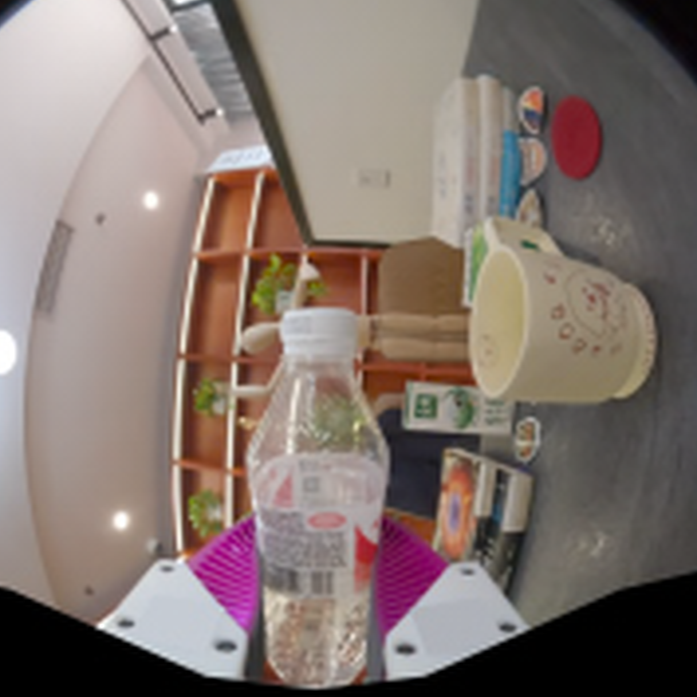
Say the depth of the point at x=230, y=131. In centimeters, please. The distance between the lens and the point at x=230, y=131 is 258.2 centimeters.
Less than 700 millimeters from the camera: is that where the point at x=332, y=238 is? No.
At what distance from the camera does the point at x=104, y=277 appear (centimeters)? The depth of the point at x=104, y=277 is 163.2 centimeters.
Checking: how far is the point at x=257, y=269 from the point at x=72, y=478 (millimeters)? As the crow flies, the point at x=257, y=269 to the point at x=72, y=478 is 1960 millimeters.
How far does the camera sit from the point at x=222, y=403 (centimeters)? The depth of the point at x=222, y=403 is 232.1 centimeters.
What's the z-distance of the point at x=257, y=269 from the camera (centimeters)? In this image, the depth of the point at x=257, y=269 is roughly 254.2 centimeters.
